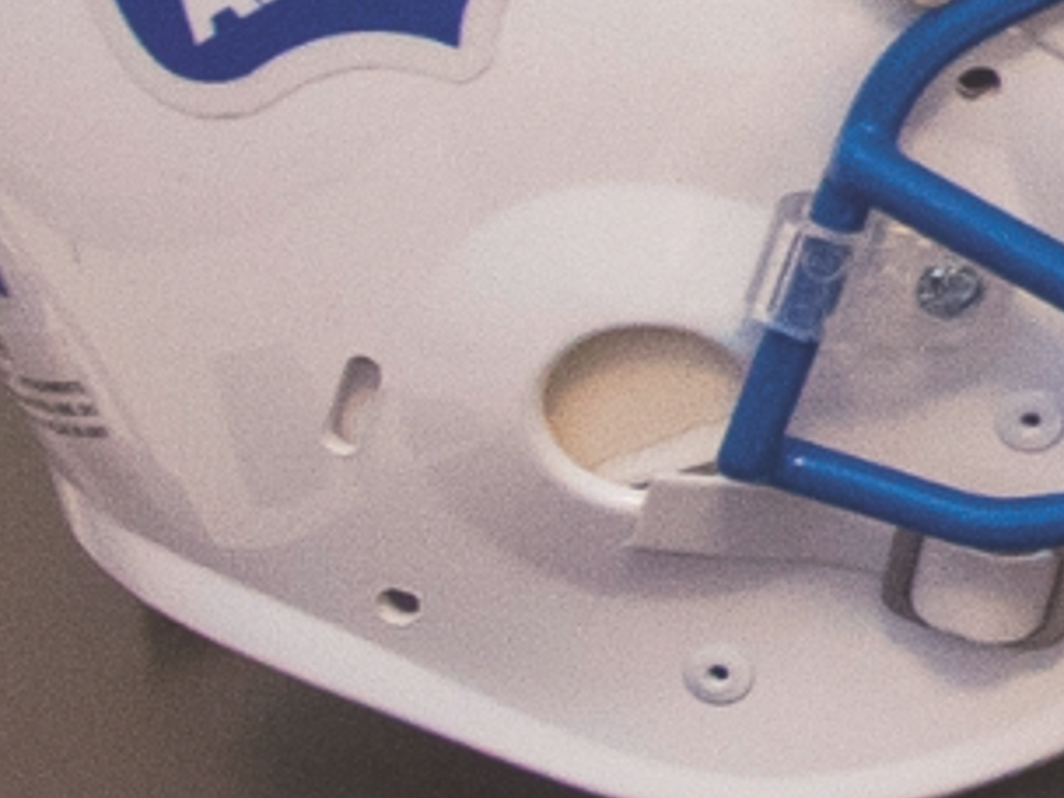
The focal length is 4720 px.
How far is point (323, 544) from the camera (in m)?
0.74
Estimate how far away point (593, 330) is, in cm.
71.2
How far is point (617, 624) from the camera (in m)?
0.73
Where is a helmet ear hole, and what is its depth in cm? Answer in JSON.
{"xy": [638, 400], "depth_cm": 72.7}
